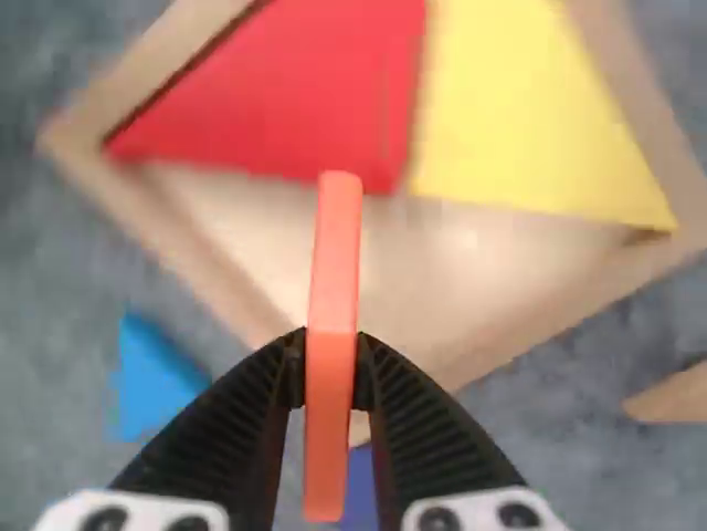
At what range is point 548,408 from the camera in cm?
16.9

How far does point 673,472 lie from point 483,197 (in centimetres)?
13.8

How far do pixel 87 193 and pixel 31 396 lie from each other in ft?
0.239

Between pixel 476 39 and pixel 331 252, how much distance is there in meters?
0.058

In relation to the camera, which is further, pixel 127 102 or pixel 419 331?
pixel 419 331

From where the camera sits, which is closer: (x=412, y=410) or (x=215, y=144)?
(x=412, y=410)

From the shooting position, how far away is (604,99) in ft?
0.394

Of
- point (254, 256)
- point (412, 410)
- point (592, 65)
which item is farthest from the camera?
point (254, 256)

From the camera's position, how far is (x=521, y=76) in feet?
0.386

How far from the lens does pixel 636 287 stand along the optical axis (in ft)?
0.456

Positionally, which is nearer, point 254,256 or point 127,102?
point 127,102

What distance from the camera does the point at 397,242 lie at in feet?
0.450

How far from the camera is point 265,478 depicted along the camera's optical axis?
0.090m

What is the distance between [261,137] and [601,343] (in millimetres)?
122

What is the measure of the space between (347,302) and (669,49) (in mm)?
105

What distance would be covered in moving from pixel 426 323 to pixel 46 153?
0.368 ft

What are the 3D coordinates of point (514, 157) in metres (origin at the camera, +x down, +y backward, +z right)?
(-0.025, -0.124, 0.041)

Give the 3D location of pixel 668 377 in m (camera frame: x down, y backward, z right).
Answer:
(0.039, -0.164, 0.105)

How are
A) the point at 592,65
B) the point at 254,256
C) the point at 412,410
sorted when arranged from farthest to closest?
the point at 254,256 > the point at 592,65 > the point at 412,410

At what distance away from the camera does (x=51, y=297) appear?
0.145 m

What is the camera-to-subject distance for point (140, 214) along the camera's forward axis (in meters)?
0.128

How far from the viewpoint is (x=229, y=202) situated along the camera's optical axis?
0.442 feet

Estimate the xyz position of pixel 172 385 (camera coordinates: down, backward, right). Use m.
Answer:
(0.037, -0.147, -0.051)
